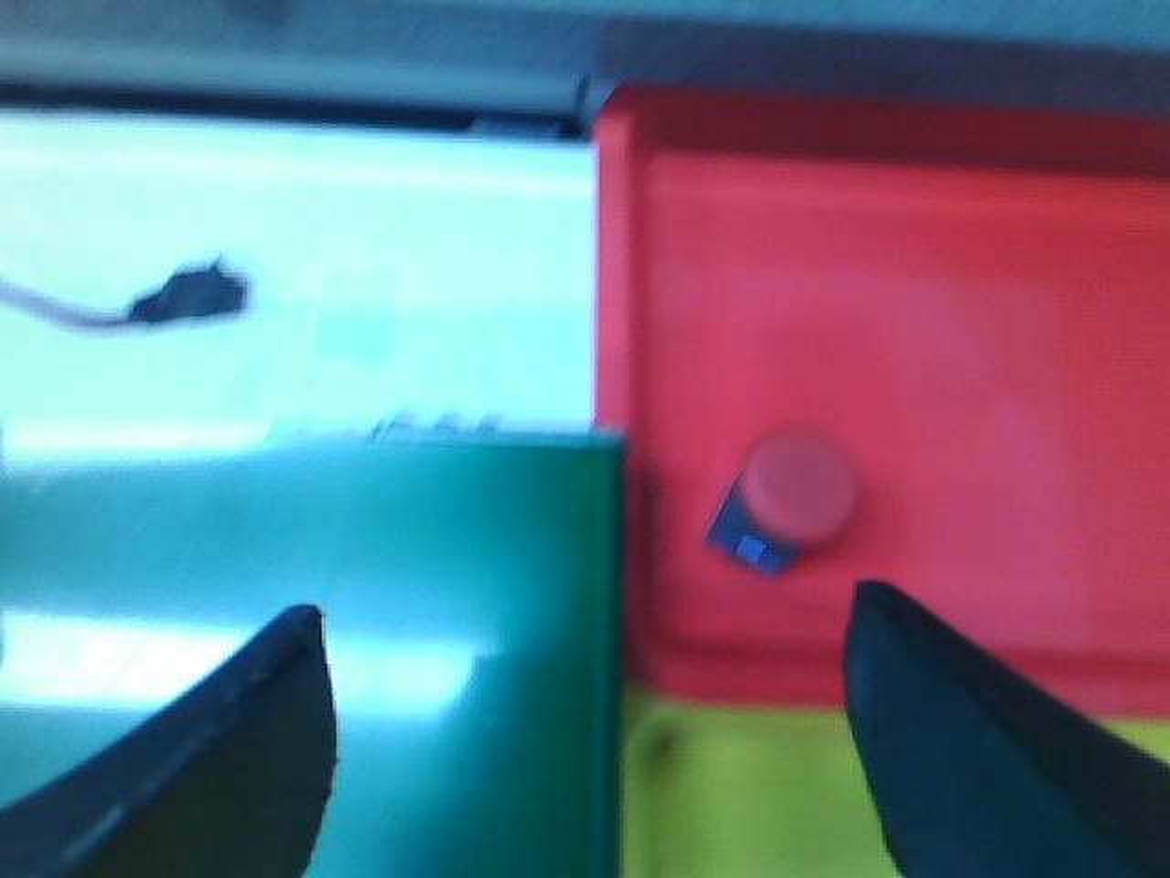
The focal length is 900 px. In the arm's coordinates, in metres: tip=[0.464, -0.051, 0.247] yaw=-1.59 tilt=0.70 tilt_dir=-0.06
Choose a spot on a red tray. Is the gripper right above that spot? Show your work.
Red tray: pixel (933, 284)
Spot straight below the gripper: (585, 704)
Gap right in the picture: about 0.154 m
Gap up in the picture: about 0.171 m
Picture right, in the arm's axes = (cos(yaw), sin(yaw)) = (cos(-1.59), sin(-1.59)) = (-0.019, -1.000)
Picture up, in the arm's axes = (-sin(yaw), cos(yaw)) = (1.000, -0.019)
Move = gap right * picture right + gap up * picture up = 0.154 * (-0.019, -1.000) + 0.171 * (1.000, -0.019) = (0.168, -0.157) m
New position = tip + move = (0.464, -0.051) + (0.168, -0.157) = (0.632, -0.208) m
Length of the move = sqrt(0.168^2 + (-0.157)^2) = 0.230 m
Lined up (within 0.02 m)? 0.230 >= 0.02, so no
